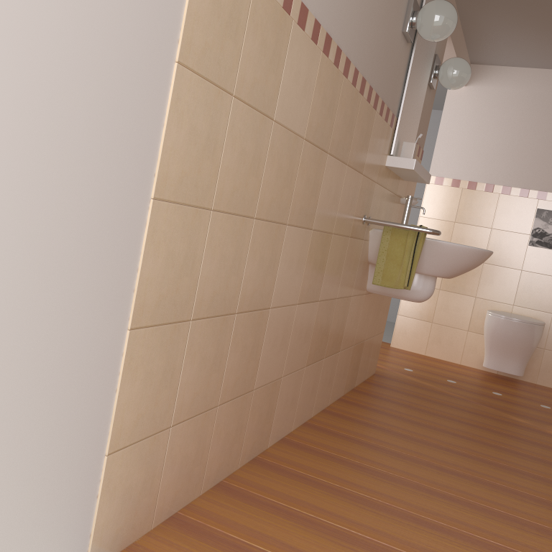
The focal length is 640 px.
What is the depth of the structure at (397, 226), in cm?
283.6
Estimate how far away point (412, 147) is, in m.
3.07
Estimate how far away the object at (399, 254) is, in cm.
289.8
